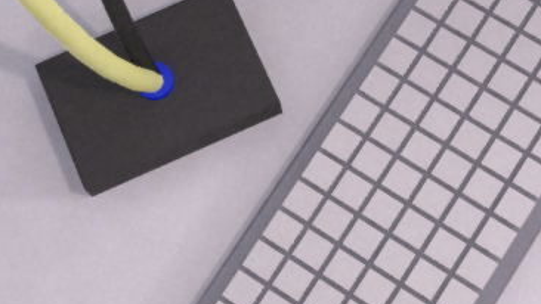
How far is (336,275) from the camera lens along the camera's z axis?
70.5 centimetres

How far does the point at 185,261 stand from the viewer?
72.9 centimetres

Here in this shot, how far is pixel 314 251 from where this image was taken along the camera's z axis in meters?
0.708

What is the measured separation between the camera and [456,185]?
712 millimetres

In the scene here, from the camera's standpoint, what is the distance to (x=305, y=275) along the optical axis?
70.6 cm
